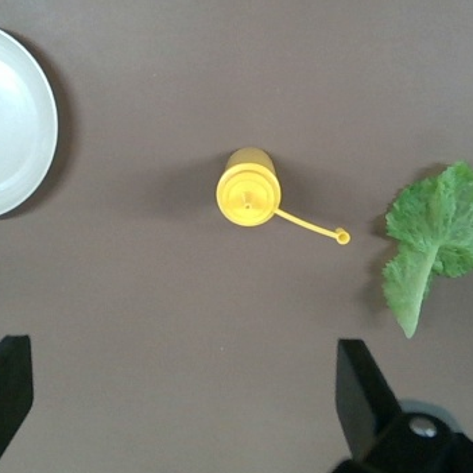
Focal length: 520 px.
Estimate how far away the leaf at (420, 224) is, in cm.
52.5
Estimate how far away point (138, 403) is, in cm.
56.5
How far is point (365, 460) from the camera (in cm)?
9.1
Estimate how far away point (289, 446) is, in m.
0.561
